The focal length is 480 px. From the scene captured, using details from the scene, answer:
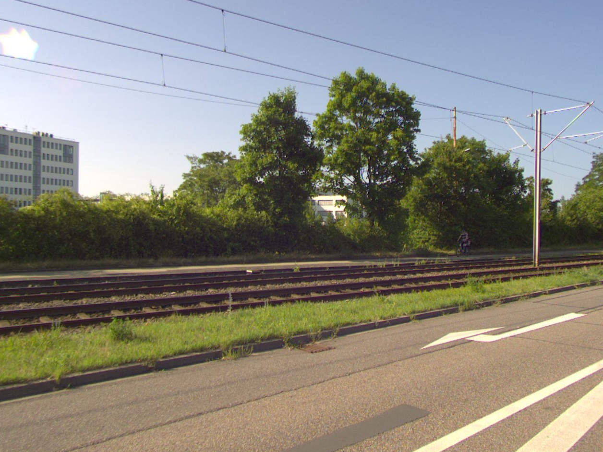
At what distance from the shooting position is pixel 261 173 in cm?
2519

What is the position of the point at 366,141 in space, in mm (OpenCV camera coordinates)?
(4222, -5311, 31607)

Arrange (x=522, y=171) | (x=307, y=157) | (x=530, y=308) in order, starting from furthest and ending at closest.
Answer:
(x=522, y=171), (x=307, y=157), (x=530, y=308)

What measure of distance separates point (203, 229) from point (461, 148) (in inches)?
837

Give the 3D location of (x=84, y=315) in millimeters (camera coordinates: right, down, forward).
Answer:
(-4204, 1667, 8988)

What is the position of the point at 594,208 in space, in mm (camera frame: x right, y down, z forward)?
(32445, -1865, 54986)

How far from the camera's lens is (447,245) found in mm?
36623

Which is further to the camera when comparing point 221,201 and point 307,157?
point 221,201

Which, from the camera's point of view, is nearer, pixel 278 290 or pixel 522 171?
pixel 278 290

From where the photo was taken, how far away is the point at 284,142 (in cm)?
2528

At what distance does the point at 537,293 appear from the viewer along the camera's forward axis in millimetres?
12321

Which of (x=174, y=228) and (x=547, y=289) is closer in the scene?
(x=547, y=289)

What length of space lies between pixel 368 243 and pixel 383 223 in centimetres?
234

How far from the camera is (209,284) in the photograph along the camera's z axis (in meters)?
13.3

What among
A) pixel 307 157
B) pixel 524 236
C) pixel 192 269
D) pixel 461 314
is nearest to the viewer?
pixel 461 314

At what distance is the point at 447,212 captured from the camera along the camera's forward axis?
3782cm

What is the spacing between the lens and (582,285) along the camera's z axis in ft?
46.4

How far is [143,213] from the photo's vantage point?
21.5m

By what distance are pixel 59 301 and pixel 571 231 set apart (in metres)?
52.6

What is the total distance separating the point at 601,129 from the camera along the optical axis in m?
21.5

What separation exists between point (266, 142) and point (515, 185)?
78.5 ft

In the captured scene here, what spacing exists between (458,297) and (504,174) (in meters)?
34.6

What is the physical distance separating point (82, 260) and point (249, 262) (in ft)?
25.9
